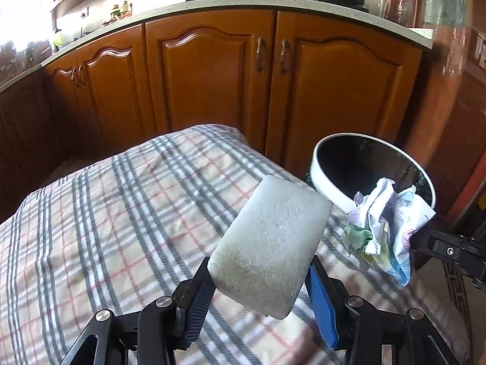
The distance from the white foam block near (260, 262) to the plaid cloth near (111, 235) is 0.194 meters.
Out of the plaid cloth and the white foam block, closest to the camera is the white foam block.
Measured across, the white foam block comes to 0.046 meters.
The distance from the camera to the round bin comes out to 0.377 meters.
